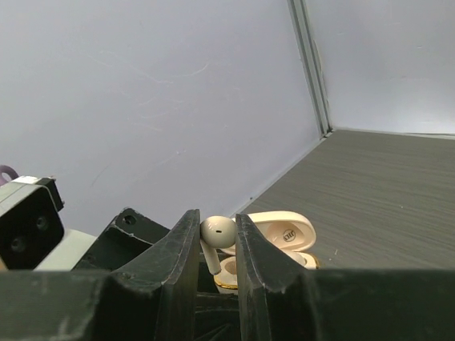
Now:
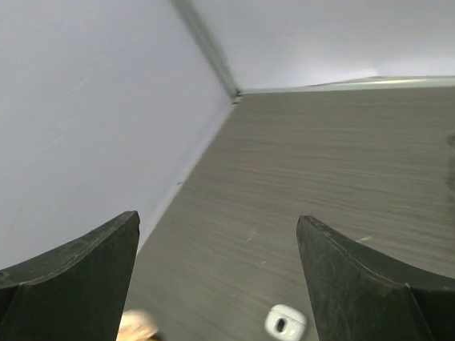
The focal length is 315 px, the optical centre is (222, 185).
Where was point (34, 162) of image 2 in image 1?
[135, 128]
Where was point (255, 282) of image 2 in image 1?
hidden
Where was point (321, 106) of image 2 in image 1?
[427, 150]
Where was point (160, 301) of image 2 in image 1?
hidden
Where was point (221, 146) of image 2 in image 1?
[306, 170]
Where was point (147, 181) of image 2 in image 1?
[224, 184]
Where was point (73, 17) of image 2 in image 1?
[210, 13]
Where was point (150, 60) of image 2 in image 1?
[261, 72]
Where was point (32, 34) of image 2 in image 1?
[173, 16]
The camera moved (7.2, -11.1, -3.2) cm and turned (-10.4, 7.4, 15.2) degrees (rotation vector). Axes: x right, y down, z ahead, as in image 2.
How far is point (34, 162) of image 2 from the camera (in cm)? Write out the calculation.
Same point in image 1: (135, 128)
Lens distortion: small
With the camera's turn undone = (135, 128) rotated by (10.4, -7.4, -15.2) degrees = (63, 96)
Disparity in y = 96 - 162 = -66 px
Pixels from centre = 96 - 185 = -89 px
Depth = (focal length × move down - pixels from centre × move ahead) / disparity = (315 × (-11.1) - (-89) × (-3.2)) / (-66) = (-3496.5 - 284.8) / (-66) = -3781.3 / (-66) = 57.3 cm
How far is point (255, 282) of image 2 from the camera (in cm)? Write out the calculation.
Same point in image 1: hidden, so can't triangulate
Estimated depth ≈ 50.5 cm
